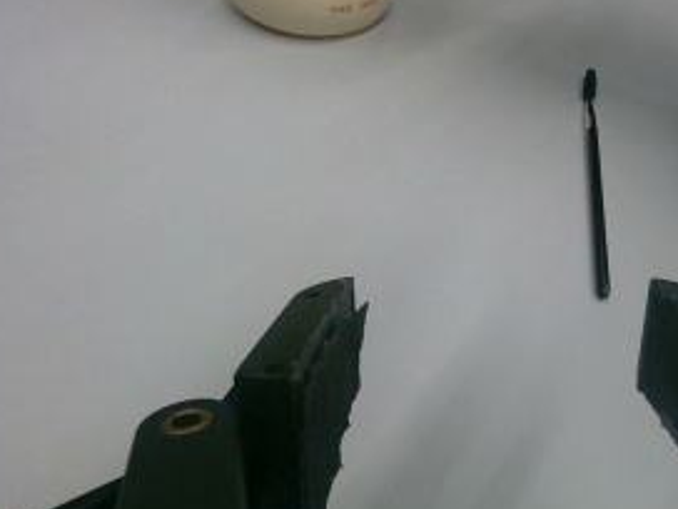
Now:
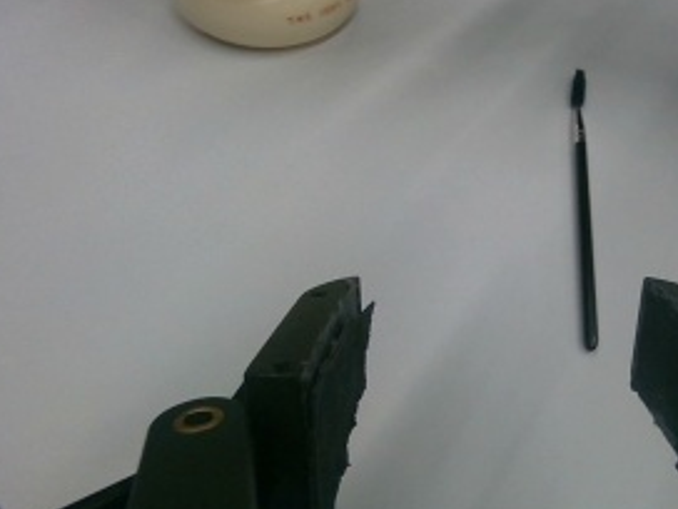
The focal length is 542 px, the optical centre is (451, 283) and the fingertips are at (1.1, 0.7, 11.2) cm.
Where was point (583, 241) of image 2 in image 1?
[595, 214]
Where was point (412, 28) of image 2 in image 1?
[441, 27]
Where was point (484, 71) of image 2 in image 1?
[506, 66]
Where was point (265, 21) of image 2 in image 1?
[309, 10]
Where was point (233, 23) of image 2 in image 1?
[279, 11]
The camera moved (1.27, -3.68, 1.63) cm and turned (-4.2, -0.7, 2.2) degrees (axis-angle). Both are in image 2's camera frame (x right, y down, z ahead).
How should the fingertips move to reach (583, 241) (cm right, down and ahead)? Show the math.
Match in image 1: (595, 214)
Lens distortion: small
With the camera's turn undone = (595, 214) rotated by (4.2, 0.7, -2.2) degrees = (600, 167)
Parallax in y = 167 - 241 = -74 px
Pixels from centre = 167 - 283 = -116 px
Depth = (focal length * move down - pixels from centre * move ahead) / parallax = (542 * (-3.68) - (-116) * 1.63) / (-74) = (-1994.56 - (-189.08)) / (-74) = -1805.48 / (-74) = 24.4 cm
Right of the camera = (x - centre x) * depth / focal length = (583 - 451) * 24.4 / 542 = 5.9 cm
Down from the camera = (y - centre y) * depth / focal length = (241 - 283) * 24.4 / 542 = -1.9 cm
From the fingertips = (right, down, depth) - fingertips = (5.9, -1.9, 24.4) - (1.1, 0.7, 11.2) = (4.8, -2.6, 13.2) cm
Would the fingertips close on that exact spot? no
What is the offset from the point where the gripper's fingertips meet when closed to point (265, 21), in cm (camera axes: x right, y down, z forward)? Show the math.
Match in image 1: (309, 10)
Lens distortion: small
With the camera's turn undone = (309, 10) rotated by (4.2, 0.7, -2.2) degrees = (299, -35)
Parallax in y = -35 - 21 = -56 px
Pixels from centre = -35 - 283 = -318 px
Depth = (focal length * move down - pixels from centre * move ahead) / parallax = (542 * (-3.68) - (-318) * 1.63) / (-56) = (-1994.56 - (-518.34)) / (-56) = -1476.22 / (-56) = 26.4 cm
Right of the camera: about -9.2 cm
Down from the camera: about -12.9 cm
From the fingertips = (right, down, depth) - fingertips = (-9.2, -12.9, 26.4) - (1.1, 0.7, 11.2) = (-10.3, -13.6, 15.2) cm
Would the fingertips close on that exact spot? no
